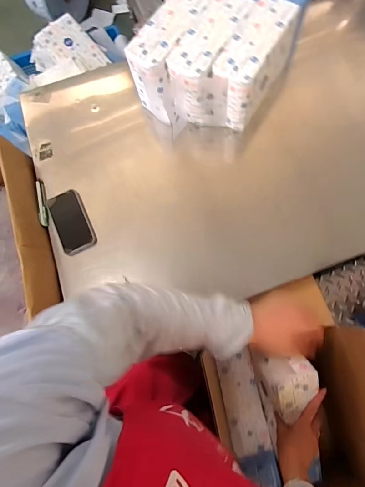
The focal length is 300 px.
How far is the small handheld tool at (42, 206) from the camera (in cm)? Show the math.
Edges: (40, 180), (45, 227)
Real size parallel to the image plane ~ 11.3 cm
Size in pixels = sqrt((45 - 40)**2 + (227 - 180)**2) = 47 px
Distance = focal length * real size / size in pixels = 300 * 11.3 / 47 = 72.1 cm
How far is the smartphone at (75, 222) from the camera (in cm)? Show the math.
Edges: (59, 194), (83, 251)
Real size parallel to the image plane ~ 14.2 cm
Size in pixels = sqrt((83 - 59)**2 + (251 - 194)**2) = 62 px
Distance = focal length * real size / size in pixels = 300 * 14.2 / 62 = 68.7 cm
